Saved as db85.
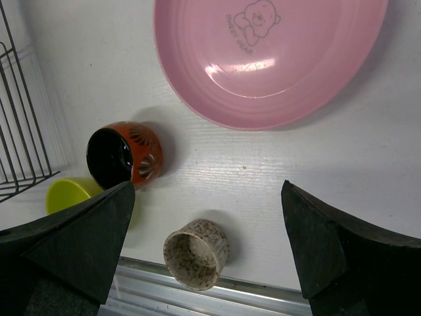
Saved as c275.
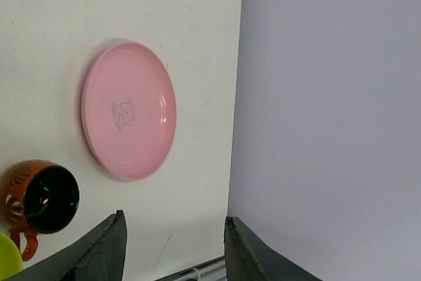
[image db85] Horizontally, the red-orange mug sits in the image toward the left.
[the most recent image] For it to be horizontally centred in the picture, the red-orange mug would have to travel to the right.
